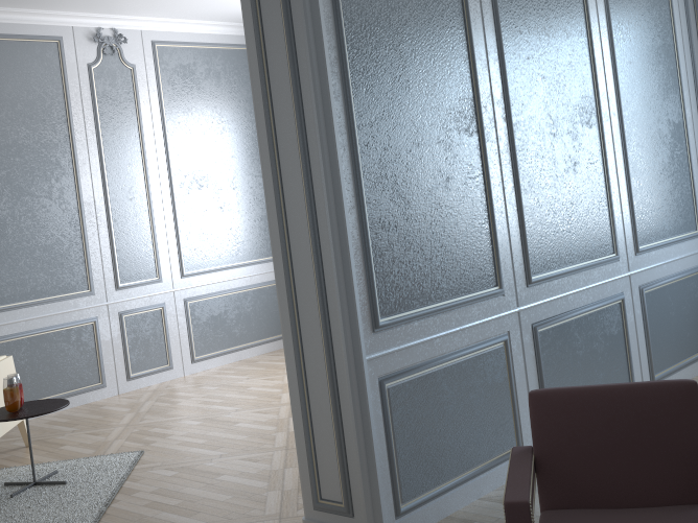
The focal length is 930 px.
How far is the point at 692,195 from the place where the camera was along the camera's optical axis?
17.3ft

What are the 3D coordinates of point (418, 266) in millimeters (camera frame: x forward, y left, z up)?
(3441, -257, -18)

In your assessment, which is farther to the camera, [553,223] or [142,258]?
[142,258]

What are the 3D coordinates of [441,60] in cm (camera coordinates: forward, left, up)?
(361, -36, 79)

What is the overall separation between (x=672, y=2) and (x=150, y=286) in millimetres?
4078

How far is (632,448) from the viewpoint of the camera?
8.22 ft

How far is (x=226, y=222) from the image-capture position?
7.47m

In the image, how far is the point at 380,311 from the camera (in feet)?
10.7

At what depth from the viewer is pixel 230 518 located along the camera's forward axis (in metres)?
3.77

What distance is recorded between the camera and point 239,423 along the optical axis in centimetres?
537

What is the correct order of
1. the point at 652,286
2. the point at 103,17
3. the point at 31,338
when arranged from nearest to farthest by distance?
the point at 652,286, the point at 31,338, the point at 103,17

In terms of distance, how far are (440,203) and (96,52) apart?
3989 millimetres

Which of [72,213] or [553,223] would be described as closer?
[553,223]

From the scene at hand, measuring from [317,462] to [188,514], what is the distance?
83cm

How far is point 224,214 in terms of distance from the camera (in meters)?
7.45

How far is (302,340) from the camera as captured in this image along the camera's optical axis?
130 inches

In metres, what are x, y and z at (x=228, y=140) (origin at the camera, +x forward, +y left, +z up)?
(7.51, 0.99, 0.99)

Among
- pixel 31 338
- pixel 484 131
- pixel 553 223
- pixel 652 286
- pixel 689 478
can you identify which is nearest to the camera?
pixel 689 478

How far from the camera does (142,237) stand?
687 cm

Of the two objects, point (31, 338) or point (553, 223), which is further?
point (31, 338)

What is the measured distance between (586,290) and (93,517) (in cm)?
240

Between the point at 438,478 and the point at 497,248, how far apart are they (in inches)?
37.5

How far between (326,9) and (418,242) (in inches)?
36.1
